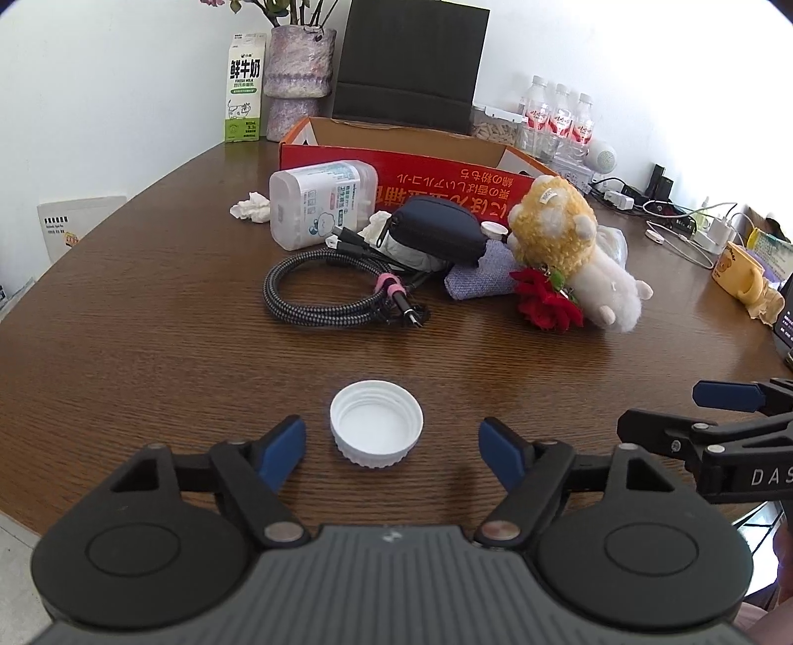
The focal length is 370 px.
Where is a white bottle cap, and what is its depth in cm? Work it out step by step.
Position in the image: (375, 423)
Endpoints: (363, 380), (391, 465)
Span in the image = sqrt((391 - 363)^2 + (465 - 380)^2) = 89 px
Physical span: about 4.2 cm
Distance = focal length * physical span / span in the image = 370 * 4.2 / 89 = 17.5 cm
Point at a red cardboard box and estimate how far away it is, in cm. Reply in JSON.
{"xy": [412, 171], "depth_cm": 34.3}
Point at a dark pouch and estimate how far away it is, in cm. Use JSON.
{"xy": [434, 228], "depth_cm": 23.9}
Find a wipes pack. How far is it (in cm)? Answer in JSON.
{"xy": [317, 201], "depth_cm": 27.2}
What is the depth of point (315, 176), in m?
0.264
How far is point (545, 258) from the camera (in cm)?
22.5
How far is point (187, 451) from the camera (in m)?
0.146
